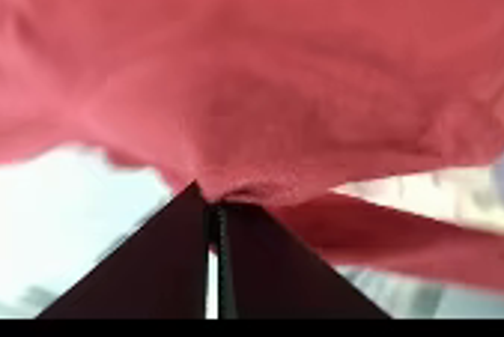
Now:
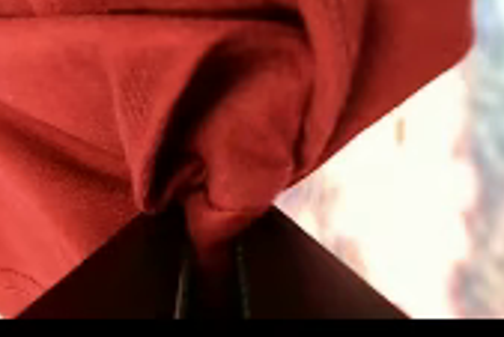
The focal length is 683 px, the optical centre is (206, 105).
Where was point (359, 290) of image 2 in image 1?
on the gripper
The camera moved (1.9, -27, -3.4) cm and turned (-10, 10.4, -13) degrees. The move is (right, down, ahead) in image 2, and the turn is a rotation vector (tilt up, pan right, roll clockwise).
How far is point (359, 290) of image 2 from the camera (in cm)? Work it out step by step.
Match in image 1: it moves with the camera, so can't triangulate
Depth ≈ 13.1 cm
